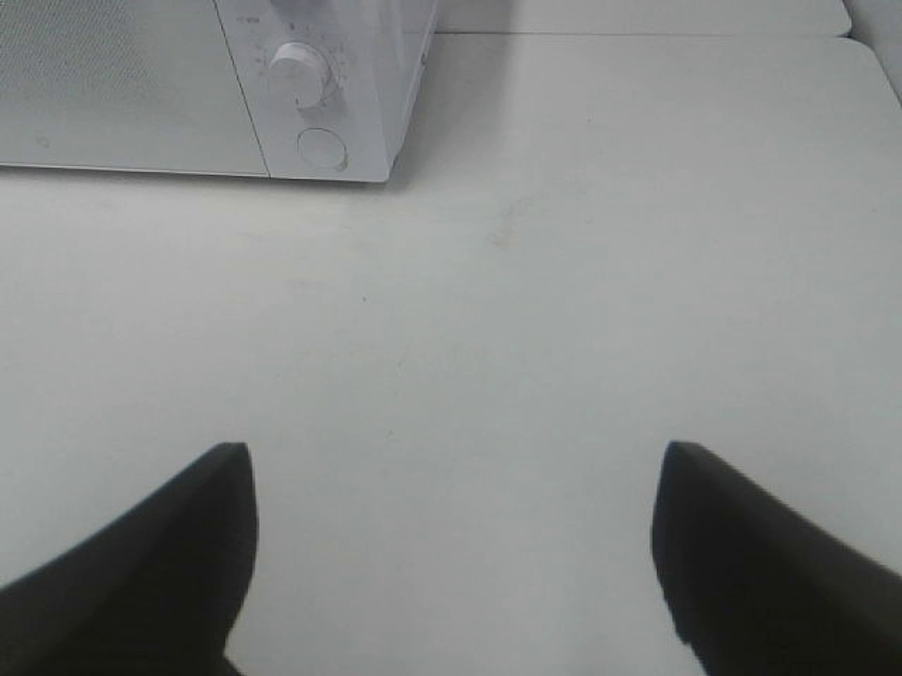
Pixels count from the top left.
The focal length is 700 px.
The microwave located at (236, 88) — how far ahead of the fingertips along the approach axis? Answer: It's 15.7 inches.
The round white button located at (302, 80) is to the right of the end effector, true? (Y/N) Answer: N
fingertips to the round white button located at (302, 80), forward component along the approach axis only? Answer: 14.5 inches or so.
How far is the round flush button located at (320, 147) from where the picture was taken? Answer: Roughly 19.8 inches.
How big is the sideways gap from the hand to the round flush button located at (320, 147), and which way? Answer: That's 3.3 inches to the left.
